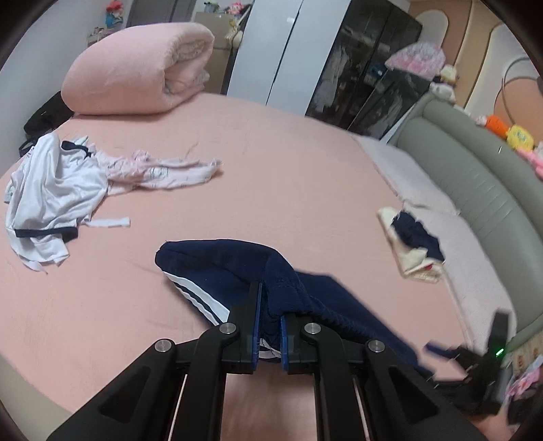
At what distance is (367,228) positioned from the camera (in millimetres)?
508

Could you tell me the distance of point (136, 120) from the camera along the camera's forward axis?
59.4 cm

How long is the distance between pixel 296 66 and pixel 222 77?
68.7 centimetres

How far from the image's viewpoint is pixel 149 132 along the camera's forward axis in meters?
0.55

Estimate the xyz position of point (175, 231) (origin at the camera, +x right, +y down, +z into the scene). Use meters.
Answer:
(-0.164, 0.017, 0.333)

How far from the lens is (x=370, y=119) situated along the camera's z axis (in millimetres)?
1888

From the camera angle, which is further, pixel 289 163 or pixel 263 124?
pixel 263 124

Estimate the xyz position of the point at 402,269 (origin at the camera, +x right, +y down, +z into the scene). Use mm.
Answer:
(325, 117, 433)

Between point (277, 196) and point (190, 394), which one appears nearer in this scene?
point (190, 394)

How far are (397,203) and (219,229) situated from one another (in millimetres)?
664

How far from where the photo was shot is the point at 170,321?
0.23 meters

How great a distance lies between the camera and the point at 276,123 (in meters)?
0.88

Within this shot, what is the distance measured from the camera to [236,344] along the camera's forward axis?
0.07 metres

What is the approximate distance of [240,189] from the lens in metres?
0.46

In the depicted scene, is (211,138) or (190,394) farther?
(211,138)

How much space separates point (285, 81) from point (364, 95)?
0.82 m

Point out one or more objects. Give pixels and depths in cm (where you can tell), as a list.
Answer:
- navy shorts (236, 272)
- grey padded headboard (476, 176)
- thin pink garment (159, 171): 38.6 cm
- rolled pink duvet (135, 67)
- pink bed (288, 162): 62.4 cm

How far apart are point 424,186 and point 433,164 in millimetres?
325
